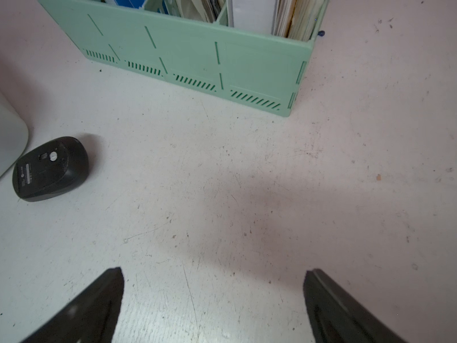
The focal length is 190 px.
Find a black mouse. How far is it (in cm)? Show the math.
Location: (51, 169)
Edge pixels: (12, 184), (87, 155)
Apparent size = √((87 − 12)² + (184 − 155)²) = 80 px
Real size ≈ 9.3 cm
Distance from the camera = focal length × real size ÷ apparent size = 190 × 9.3 ÷ 80 = 22.1 cm
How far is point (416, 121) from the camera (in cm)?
20.5
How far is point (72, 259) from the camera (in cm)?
21.5
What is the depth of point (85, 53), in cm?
29.9
